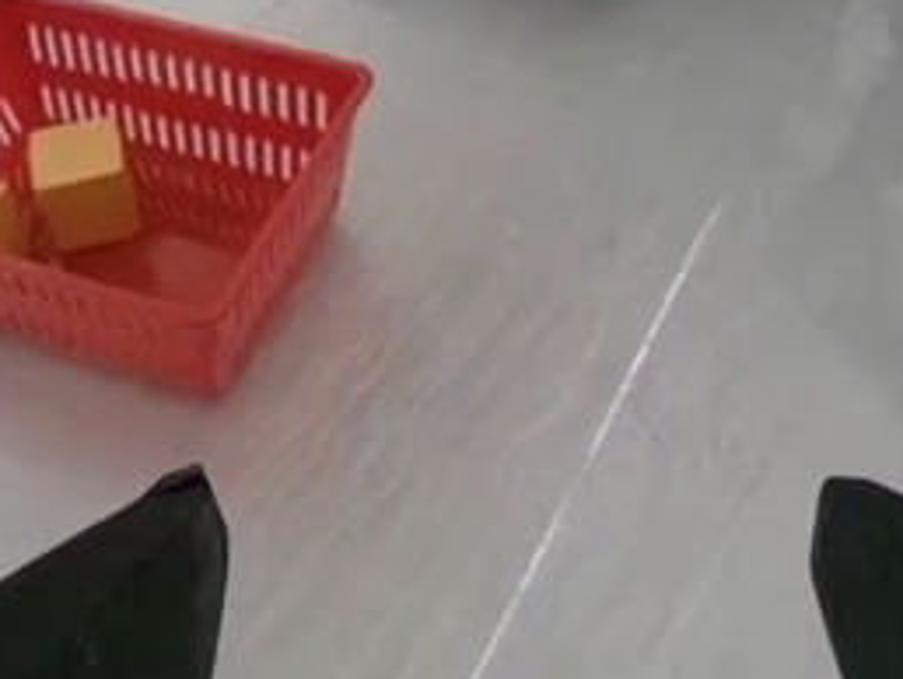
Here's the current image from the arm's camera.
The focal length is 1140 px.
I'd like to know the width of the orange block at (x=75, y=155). 0.031 m.
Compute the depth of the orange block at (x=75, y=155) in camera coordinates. 0.373 m.
